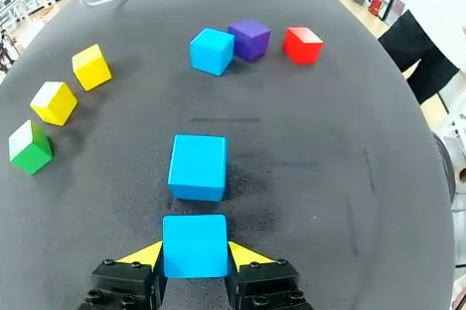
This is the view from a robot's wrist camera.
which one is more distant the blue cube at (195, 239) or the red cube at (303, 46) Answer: the red cube
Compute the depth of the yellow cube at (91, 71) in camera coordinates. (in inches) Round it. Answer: approximately 6 in
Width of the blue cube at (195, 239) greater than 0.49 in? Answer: yes
